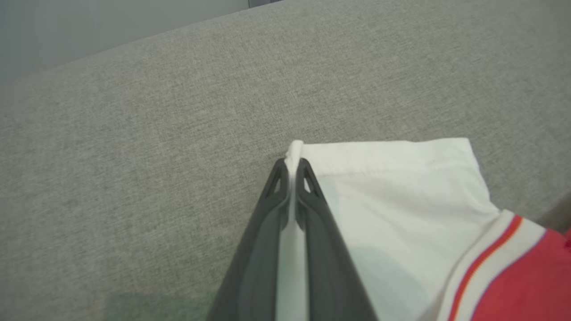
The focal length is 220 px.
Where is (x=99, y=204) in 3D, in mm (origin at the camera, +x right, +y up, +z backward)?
(-93, -26, -105)

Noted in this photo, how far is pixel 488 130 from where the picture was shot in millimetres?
123

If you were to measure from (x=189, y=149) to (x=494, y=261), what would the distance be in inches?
6.32

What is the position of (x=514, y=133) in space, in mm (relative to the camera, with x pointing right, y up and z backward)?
(137, 12, -123)

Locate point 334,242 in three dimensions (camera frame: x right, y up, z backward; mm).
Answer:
(14, -26, -64)

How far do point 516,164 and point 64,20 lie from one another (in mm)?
540

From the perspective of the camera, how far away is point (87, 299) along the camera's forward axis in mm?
91

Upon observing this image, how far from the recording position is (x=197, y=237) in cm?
10.1

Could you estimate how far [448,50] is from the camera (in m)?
0.144

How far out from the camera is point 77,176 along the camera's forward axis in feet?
0.360

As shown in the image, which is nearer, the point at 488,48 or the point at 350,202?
the point at 350,202

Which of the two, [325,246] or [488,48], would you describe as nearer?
[325,246]

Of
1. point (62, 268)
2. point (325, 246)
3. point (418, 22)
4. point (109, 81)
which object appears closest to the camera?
point (325, 246)

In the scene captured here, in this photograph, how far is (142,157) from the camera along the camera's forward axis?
0.373ft

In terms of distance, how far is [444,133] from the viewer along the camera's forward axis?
0.121 m

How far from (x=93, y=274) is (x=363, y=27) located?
0.213 m

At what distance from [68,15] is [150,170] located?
0.381m

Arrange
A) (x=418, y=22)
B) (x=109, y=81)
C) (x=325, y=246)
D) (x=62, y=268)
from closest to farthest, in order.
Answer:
(x=325, y=246) < (x=62, y=268) < (x=109, y=81) < (x=418, y=22)

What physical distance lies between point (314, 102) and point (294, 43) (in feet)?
0.164

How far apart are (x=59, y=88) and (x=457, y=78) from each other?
259 mm

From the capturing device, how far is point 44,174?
4.32 inches

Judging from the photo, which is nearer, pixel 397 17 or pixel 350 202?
pixel 350 202

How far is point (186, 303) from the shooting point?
0.302 feet
